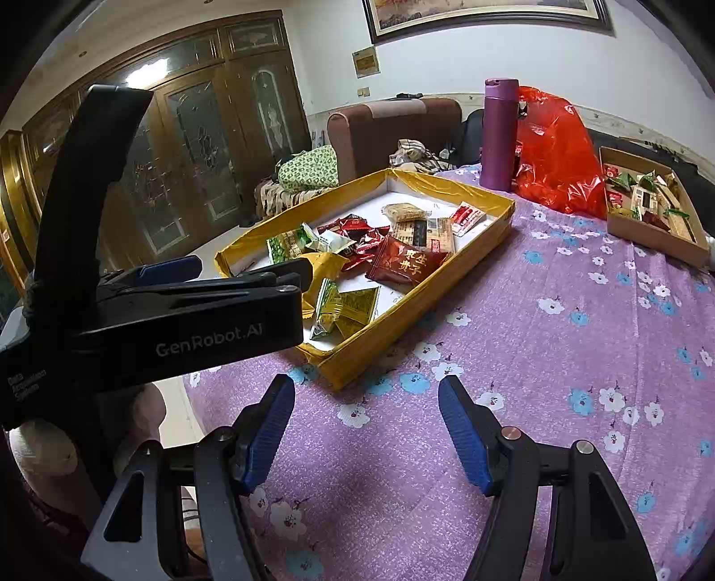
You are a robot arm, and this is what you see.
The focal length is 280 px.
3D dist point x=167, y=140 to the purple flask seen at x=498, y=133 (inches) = 117.1
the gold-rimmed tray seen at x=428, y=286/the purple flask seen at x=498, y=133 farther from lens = purple flask
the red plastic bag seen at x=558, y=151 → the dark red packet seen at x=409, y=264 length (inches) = 14.2
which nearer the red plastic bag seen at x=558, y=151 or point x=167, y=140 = red plastic bag seen at x=558, y=151
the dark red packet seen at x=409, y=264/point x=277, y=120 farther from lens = point x=277, y=120
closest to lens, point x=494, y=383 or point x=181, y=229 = point x=494, y=383
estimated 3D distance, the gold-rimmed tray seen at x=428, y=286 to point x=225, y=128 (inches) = 123.7
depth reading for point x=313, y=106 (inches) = 102.0
